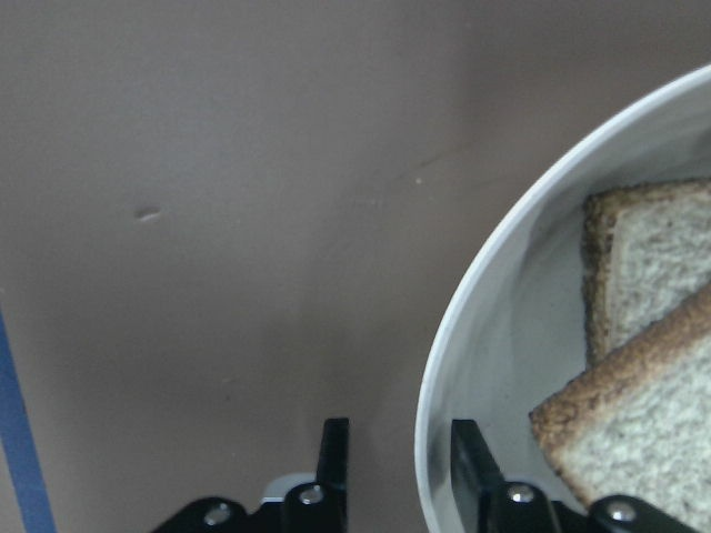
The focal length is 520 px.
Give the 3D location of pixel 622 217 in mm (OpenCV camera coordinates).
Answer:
(68, -13, 132)

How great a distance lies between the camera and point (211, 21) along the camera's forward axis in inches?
5.18

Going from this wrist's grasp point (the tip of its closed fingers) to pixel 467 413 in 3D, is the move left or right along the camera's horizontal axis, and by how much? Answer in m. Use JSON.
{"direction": "right", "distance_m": 0.021}

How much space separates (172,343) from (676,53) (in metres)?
0.17

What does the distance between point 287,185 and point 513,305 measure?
0.242 ft

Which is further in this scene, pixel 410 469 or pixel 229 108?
pixel 410 469

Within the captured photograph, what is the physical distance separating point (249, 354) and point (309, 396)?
0.02 metres

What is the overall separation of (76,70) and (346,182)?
0.249ft

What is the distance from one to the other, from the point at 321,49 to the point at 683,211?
10.3 centimetres

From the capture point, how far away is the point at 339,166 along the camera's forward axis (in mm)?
144

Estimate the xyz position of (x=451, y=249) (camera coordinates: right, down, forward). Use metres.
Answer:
(0.028, -0.006, 0.154)

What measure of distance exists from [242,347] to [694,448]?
0.419 feet

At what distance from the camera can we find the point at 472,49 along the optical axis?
0.14 m

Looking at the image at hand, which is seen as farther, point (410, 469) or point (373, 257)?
point (410, 469)

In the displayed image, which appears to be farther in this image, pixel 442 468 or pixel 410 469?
pixel 410 469

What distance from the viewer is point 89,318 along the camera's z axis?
15.3 cm

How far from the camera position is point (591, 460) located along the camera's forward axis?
136mm

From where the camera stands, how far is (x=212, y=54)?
5.28 inches

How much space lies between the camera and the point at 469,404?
0.16m

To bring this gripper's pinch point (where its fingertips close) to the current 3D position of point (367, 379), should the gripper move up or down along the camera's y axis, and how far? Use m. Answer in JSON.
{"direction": "up", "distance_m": 0.022}

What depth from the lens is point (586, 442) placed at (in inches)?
5.31

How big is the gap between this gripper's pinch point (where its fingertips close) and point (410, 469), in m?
0.02

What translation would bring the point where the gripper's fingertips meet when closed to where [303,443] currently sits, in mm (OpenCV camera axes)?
(-31, 1, 10)

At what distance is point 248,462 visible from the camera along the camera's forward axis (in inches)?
6.75

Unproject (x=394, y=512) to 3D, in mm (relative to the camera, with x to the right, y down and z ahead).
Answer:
(13, 86, 182)
